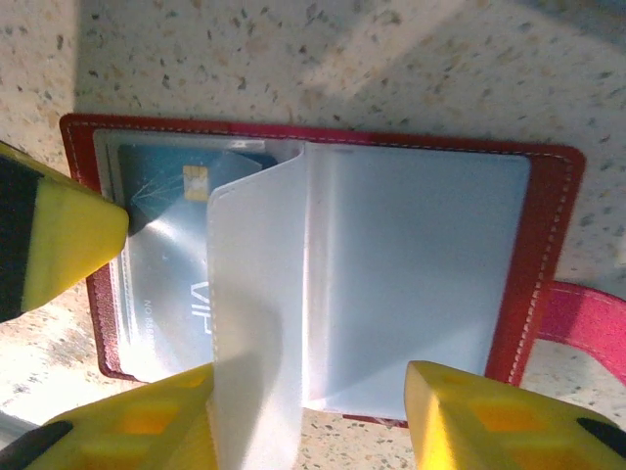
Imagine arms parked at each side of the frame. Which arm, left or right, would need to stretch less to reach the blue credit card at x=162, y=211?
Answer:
Left
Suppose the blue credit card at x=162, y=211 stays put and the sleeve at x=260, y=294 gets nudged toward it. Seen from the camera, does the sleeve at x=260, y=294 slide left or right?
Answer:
Left
